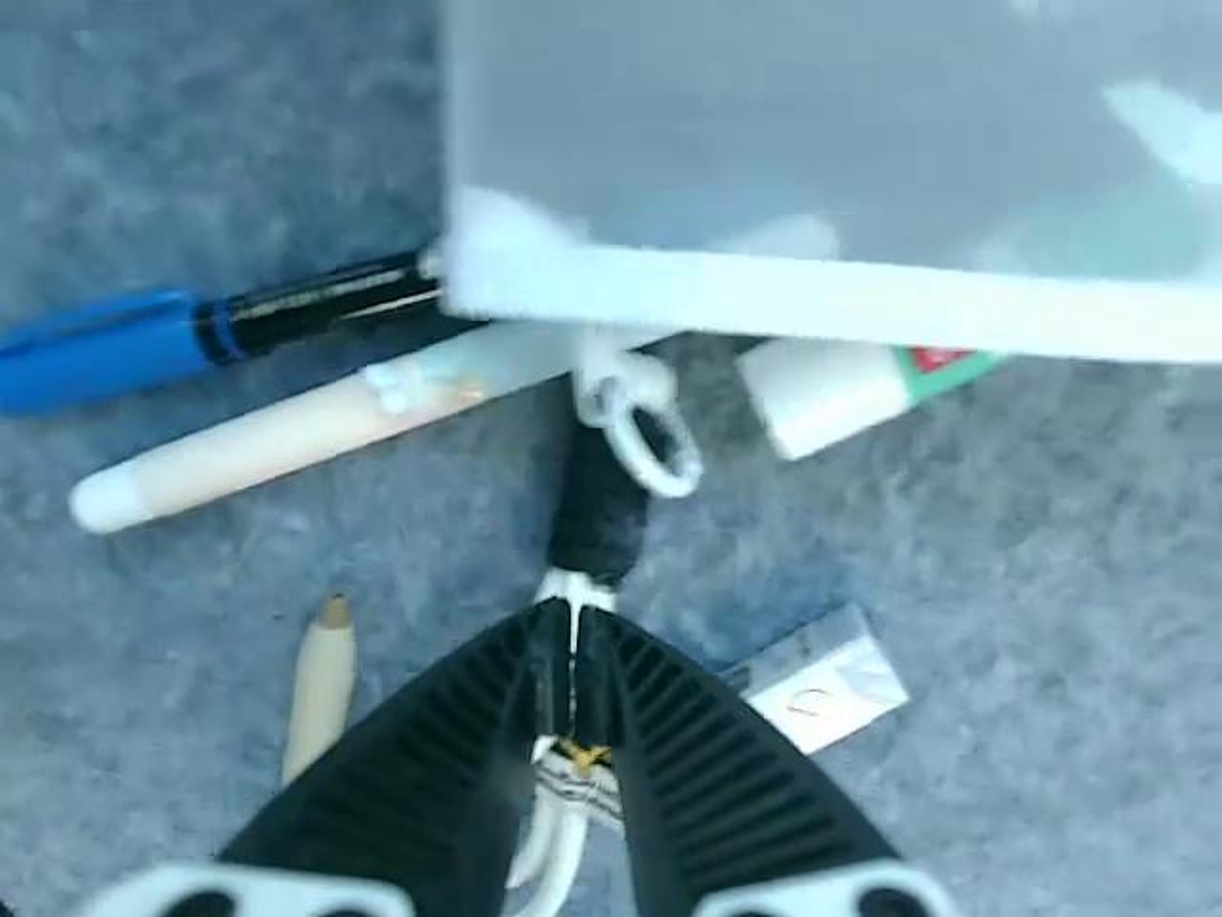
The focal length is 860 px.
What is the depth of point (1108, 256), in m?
0.146
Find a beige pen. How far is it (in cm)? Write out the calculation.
Pixel: (325, 682)
Edge pixels: (295, 688), (350, 695)
Apparent span = sqrt((350 - 295)^2 + (695 - 688)^2) = 55 px
True span: about 1.0 cm
Distance from the camera = focal length * true span / apparent span = 860 * 1.0 / 55 = 15.6 cm
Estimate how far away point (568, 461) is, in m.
0.155
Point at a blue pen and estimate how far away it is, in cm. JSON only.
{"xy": [121, 344], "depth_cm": 14.4}
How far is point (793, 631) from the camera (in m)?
0.168
